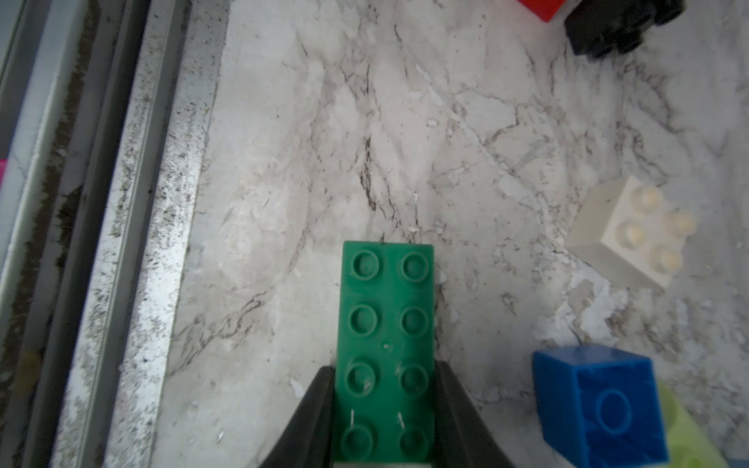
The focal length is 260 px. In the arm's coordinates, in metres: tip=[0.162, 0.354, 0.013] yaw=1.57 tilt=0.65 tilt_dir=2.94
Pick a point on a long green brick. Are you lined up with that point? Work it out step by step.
Long green brick: at (387, 299)
Spot straight below the gripper: (378, 382)
Error right in the image: about 0.001 m
Error up in the image: about 0.028 m
Image right, in the arm's axes = (cos(yaw), sin(yaw)) = (cos(1.57), sin(1.57)) = (0.001, 1.000)
Image up, in the arm's axes = (-sin(yaw), cos(yaw)) = (-1.000, 0.001)
Move = error right * image right + error up * image up = 0.001 * (0.001, 1.000) + 0.028 * (-1.000, 0.001) = (-0.028, 0.001) m
Goal = tip + move = (0.162, 0.354) + (-0.028, 0.001) = (0.134, 0.355) m
Distance to move = sqrt((-0.028)^2 + 0.001^2) = 0.028 m
Lined up (within 0.02 m)? 0.028 >= 0.02, so no
